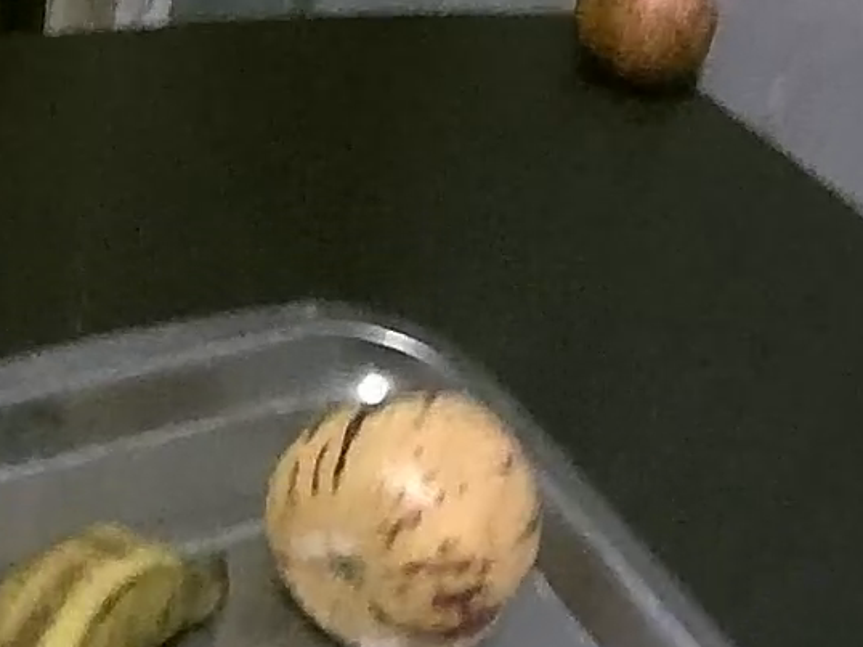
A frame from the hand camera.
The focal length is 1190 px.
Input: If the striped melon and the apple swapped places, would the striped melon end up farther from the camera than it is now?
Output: yes
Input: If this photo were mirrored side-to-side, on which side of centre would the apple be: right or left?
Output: left
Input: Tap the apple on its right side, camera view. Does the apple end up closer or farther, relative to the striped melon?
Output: closer
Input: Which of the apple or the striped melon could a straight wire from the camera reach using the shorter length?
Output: the striped melon
